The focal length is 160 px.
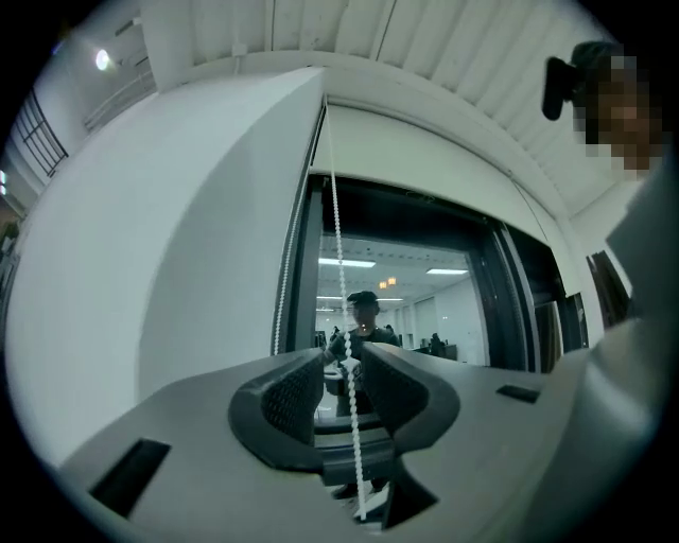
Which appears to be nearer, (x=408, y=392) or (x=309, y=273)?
(x=408, y=392)

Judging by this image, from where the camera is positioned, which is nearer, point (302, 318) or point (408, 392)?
point (408, 392)

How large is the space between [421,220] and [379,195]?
22.9 cm

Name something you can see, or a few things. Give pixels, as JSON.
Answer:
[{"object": "blind", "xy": [424, 143]}, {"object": "chain", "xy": [337, 245]}]

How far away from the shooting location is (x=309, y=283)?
1.082 ft

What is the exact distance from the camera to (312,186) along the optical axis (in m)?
0.421

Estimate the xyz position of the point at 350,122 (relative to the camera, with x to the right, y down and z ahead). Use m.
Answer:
(0.051, -0.642, 0.541)

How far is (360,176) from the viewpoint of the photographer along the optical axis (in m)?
0.449

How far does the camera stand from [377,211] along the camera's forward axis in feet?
1.829

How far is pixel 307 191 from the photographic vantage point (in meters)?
0.409

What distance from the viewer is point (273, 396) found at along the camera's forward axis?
2.02 inches

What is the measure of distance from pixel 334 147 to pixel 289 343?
588 mm

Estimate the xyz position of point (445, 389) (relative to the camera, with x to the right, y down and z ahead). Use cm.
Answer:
(4.0, 4.5, 4.5)

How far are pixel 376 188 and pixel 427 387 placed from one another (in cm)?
54.3

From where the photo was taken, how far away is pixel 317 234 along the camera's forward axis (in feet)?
1.230

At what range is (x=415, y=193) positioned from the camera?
0.505 metres

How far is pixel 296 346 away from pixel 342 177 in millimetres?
468
